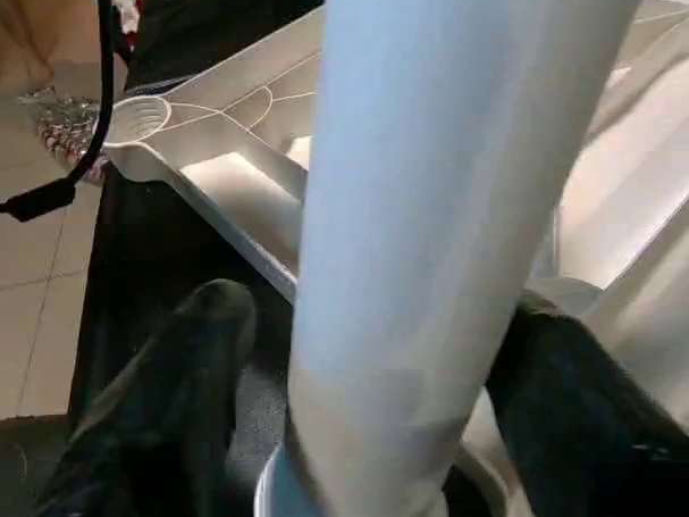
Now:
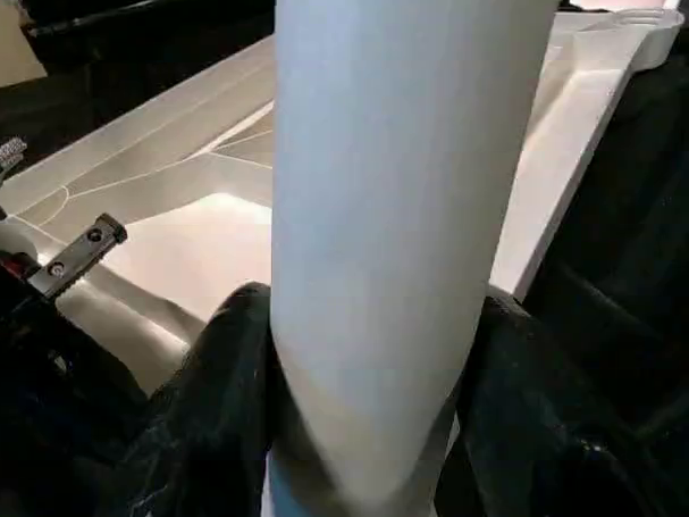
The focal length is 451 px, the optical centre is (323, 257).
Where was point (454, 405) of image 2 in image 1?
on the gripper
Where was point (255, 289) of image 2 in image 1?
on the gripper
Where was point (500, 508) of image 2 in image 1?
on the gripper
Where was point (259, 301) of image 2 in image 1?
on the gripper
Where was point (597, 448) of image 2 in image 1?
on the gripper
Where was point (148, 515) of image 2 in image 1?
on the gripper
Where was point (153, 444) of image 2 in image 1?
on the gripper
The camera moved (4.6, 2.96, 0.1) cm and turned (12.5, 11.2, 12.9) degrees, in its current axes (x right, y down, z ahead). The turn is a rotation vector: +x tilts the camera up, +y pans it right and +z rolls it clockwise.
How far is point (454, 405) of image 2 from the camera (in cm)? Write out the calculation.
Match in image 1: it moves with the camera, so can't triangulate
Estimated depth ≈ 8.9 cm
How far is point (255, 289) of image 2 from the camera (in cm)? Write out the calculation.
Match in image 1: it moves with the camera, so can't triangulate
Estimated depth ≈ 9.2 cm
